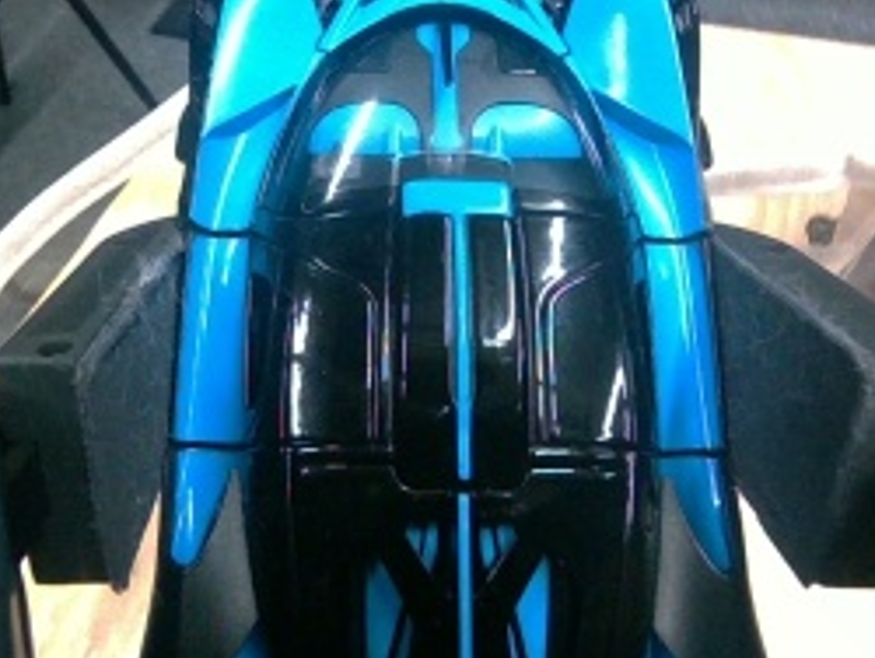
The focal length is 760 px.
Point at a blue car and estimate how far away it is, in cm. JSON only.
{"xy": [446, 488], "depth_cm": 7.6}
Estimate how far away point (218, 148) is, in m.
0.09
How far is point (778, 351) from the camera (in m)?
0.08
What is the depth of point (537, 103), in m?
0.08
